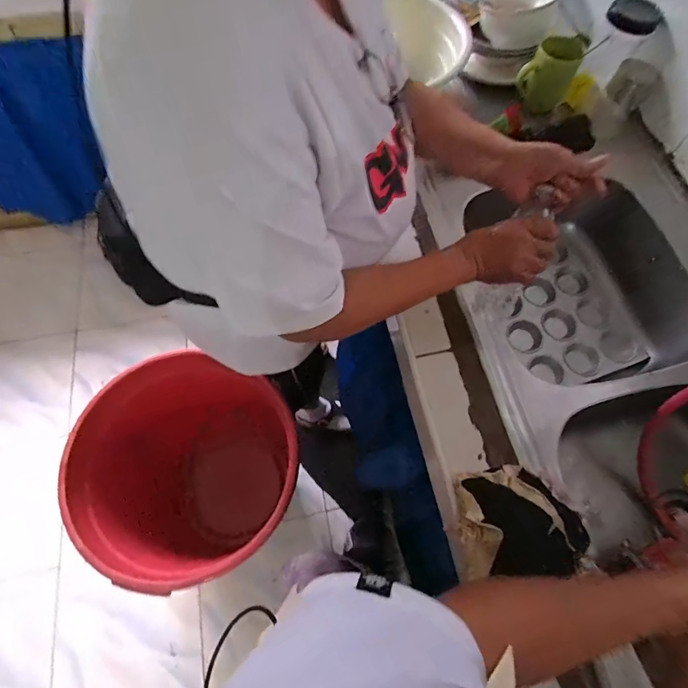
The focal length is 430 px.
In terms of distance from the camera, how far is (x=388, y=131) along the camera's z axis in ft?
1.50

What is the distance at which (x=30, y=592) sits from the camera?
1206 mm

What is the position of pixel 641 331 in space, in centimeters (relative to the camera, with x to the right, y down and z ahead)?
(56.2, -2.3, 80.6)

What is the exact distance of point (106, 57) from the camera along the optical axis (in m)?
0.31

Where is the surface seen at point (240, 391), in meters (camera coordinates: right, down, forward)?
(-0.278, 0.127, 1.146)

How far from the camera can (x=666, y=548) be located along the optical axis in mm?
672

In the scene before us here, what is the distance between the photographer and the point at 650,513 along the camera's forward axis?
69.8cm

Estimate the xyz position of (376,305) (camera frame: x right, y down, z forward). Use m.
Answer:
(0.038, -0.046, 0.505)

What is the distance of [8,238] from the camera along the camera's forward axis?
6.004 ft

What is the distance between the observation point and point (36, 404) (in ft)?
4.83

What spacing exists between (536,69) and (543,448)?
714 mm

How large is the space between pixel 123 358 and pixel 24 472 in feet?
1.50

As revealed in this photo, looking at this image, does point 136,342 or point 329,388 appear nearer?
point 329,388

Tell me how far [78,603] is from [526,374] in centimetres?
135.8

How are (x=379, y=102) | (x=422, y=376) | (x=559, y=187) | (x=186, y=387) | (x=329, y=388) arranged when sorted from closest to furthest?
1. (x=379, y=102)
2. (x=559, y=187)
3. (x=422, y=376)
4. (x=186, y=387)
5. (x=329, y=388)

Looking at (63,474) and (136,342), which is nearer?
(63,474)

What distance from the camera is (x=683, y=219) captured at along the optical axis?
773mm

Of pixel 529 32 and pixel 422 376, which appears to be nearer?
pixel 422 376

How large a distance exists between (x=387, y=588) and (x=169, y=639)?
121.1 cm

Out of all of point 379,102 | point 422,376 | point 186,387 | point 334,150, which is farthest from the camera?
point 186,387

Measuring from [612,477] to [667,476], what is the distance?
0.09 metres

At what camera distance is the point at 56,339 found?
157.2 cm

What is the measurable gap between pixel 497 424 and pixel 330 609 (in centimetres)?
39.1
